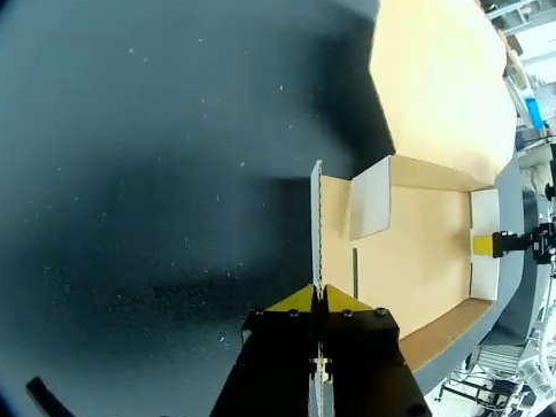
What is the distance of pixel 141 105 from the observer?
114mm

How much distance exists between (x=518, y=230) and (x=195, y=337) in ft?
2.204

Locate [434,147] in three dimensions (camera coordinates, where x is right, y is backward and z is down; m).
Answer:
(0.109, -0.140, -0.043)

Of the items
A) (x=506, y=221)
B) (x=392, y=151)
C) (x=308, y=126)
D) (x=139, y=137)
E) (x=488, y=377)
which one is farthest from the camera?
(x=488, y=377)

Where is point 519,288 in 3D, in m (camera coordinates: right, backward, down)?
(1.055, -0.625, 0.386)

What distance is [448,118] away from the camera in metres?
0.138

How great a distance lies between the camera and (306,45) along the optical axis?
0.517ft

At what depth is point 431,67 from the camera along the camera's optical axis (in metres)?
0.116

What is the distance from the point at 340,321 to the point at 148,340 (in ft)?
0.349

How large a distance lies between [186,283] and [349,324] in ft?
0.282

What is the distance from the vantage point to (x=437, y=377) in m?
0.200

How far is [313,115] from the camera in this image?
0.156m

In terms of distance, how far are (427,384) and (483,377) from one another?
1.974m

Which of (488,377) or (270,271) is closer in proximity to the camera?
(270,271)

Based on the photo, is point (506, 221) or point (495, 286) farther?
point (506, 221)

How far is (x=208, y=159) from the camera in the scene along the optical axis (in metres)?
0.129

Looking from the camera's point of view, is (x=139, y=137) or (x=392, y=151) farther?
(x=392, y=151)

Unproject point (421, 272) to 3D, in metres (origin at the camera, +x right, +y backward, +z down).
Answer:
(0.128, -0.188, 0.061)

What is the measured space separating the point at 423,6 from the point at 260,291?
21.7cm

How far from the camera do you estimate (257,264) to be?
13.5 centimetres

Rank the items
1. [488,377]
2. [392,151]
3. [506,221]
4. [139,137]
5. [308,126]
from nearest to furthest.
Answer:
1. [139,137]
2. [308,126]
3. [392,151]
4. [506,221]
5. [488,377]

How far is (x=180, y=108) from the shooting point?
12.3cm

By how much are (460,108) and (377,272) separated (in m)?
0.149
